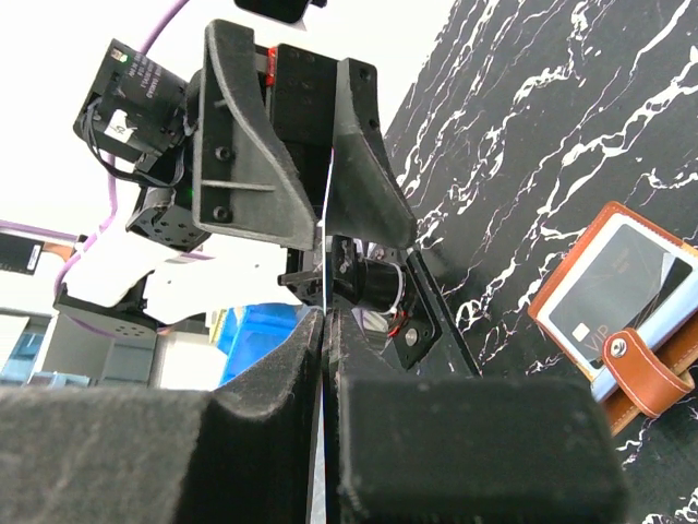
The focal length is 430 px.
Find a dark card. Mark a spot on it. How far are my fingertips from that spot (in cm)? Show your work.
Where the fingertips would meet: at (326, 314), depth ≈ 14.9 cm
Dark card: at (634, 275), depth ≈ 27.0 cm
Forward = object depth − fingertip depth = 27.0 − 14.9 = 12.1 cm
Right of the fingertips ≈ 18.9 cm
Down from the fingertips ≈ -1.1 cm
Distance = √(forward² + right² + down²) = √(12.1² + 18.9² + (-1.1)²) = 22.5 cm
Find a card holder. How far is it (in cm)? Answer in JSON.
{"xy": [652, 381], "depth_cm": 18.4}
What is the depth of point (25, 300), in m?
2.629
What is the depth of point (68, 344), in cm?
127.6
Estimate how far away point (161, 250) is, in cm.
38.8
